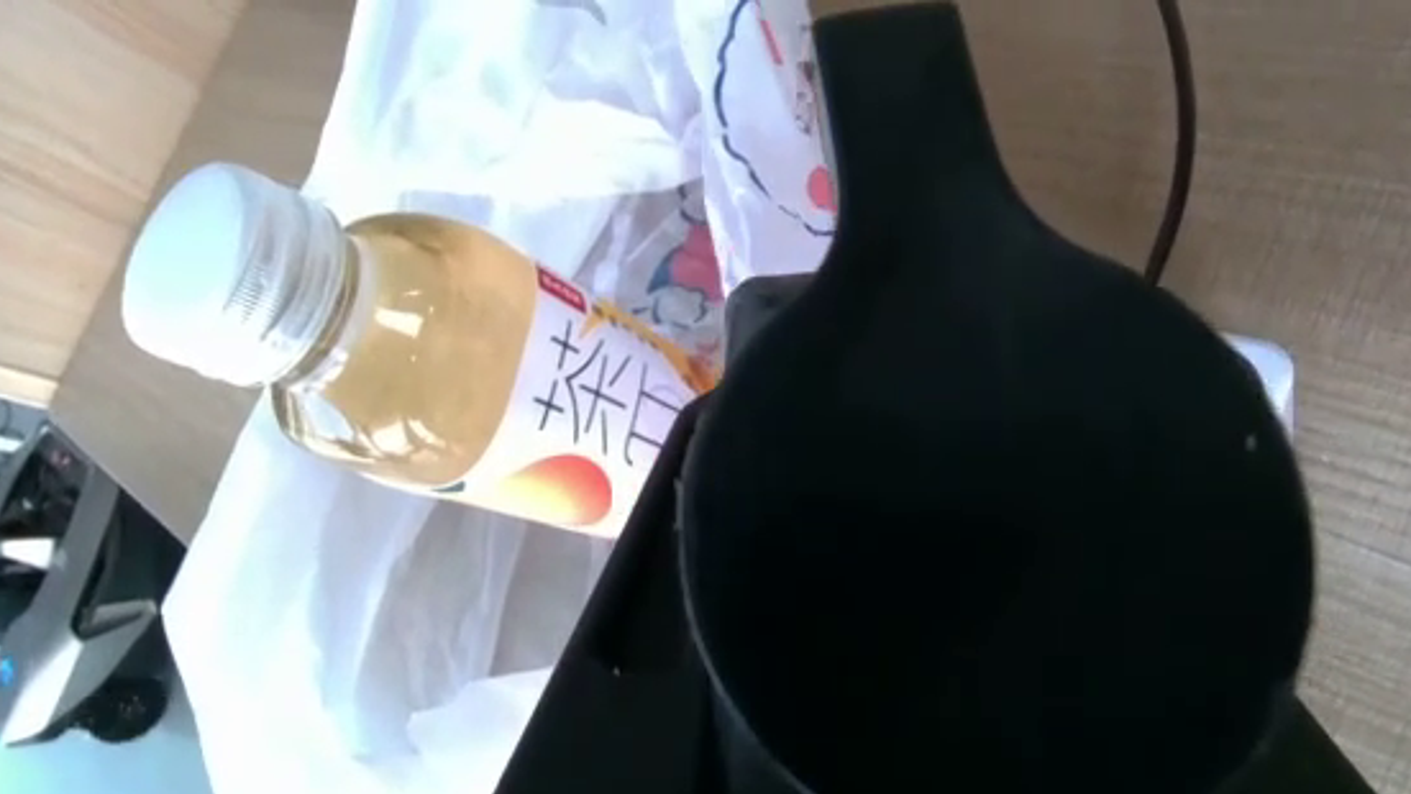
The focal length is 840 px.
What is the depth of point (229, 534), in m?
0.315
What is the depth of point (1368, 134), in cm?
23.9
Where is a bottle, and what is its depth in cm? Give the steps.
Location: (464, 380)
Opposite edges: (335, 462), (473, 228)
Size in pixels = sqrt((473 - 335)**2 + (462 - 228)**2) = 272 px
Physical size ~ 6.1 cm
Distance = focal length * physical size / size in pixels = 840 * 6.1 / 272 = 18.8 cm
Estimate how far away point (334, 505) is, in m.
0.347
